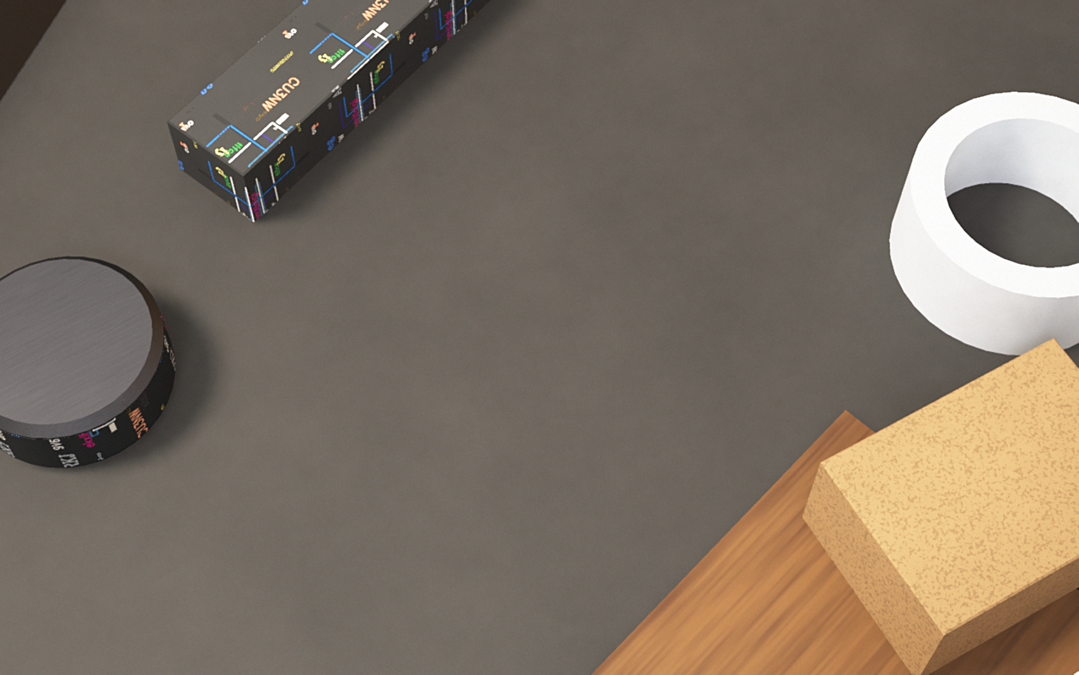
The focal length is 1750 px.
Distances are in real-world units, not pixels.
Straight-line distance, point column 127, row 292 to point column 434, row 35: 19.7 centimeters.
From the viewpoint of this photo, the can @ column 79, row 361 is 70.0 centimeters away.
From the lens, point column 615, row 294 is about 75.9 centimeters away.
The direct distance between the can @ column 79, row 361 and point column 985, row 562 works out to 36.0 centimeters.
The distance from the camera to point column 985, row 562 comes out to 63.9 centimeters.
